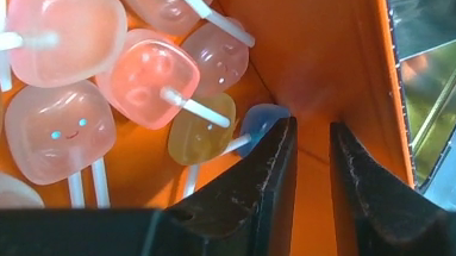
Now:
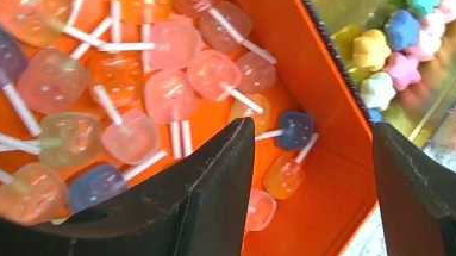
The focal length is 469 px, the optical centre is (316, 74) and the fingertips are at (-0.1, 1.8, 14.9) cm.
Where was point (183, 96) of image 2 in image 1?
[94, 126]
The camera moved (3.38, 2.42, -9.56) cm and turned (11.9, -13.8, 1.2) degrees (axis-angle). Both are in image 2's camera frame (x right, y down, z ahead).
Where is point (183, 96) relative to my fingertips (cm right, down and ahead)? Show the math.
In image 1: (94, 126)
Lens distortion: small
With the camera's turn undone = (94, 126) rotated by (-11.9, 13.8, -1.2) degrees = (216, 224)
Shift in y = 224 - 96 = 128 px
Pixels from centre = 224 - 74 = 150 px
Depth = (focal length × move down - pixels from centre × move ahead) / shift = (469 × 2.42 - 150 × (-9.56)) / 128 = (1134.98 - (-1434)) / 128 = 2568.98 / 128 = 20.1 cm
Right of the camera = (x - centre x) × depth / focal length = (183 - 316) × 20.1 / 469 = -5.7 cm
Down from the camera = (y - centre y) × depth / focal length = (96 - 74) × 20.1 / 469 = 0.9 cm
From the fingertips = (right, down, depth) - fingertips = (-5.7, 0.9, 20.1) - (-0.1, 1.8, 14.9) = (-5.6, -0.9, 5.2) cm
Between the fingers? no
